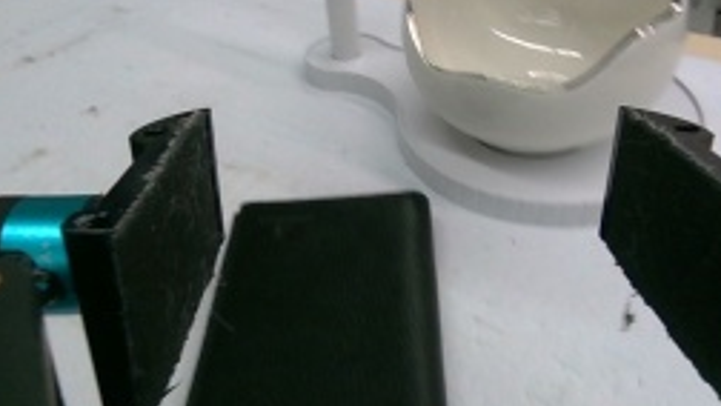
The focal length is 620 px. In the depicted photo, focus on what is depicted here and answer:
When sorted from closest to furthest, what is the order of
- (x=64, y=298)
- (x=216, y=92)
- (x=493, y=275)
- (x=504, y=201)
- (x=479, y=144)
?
1. (x=64, y=298)
2. (x=493, y=275)
3. (x=504, y=201)
4. (x=479, y=144)
5. (x=216, y=92)

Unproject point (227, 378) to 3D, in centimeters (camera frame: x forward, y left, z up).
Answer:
(22.9, 4.9, -6.4)

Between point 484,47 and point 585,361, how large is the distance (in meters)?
0.186

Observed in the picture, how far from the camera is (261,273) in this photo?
26.8 cm

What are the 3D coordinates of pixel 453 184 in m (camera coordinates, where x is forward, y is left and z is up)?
(0.316, -0.047, 0.010)

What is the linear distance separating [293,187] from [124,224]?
265mm

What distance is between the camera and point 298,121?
15.37 inches

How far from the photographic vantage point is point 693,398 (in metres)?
0.227

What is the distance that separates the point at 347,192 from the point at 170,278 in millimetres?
246

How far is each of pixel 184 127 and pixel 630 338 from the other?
8.38 inches

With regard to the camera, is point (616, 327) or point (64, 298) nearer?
point (64, 298)

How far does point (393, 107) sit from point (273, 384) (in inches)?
8.21

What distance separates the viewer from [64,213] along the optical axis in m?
0.084

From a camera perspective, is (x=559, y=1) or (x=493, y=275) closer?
(x=493, y=275)

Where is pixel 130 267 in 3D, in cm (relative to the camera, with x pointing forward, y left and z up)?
(7.5, 2.8, -0.8)

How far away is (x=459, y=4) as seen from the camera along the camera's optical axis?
0.341 meters

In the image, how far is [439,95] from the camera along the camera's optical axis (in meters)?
0.299

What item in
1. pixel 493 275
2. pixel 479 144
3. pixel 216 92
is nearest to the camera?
pixel 493 275

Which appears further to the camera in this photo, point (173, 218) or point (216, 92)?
point (216, 92)

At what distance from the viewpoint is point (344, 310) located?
248 mm

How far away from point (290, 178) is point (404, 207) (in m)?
0.083

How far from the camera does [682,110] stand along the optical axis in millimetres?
340

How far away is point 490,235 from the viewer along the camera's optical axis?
299mm
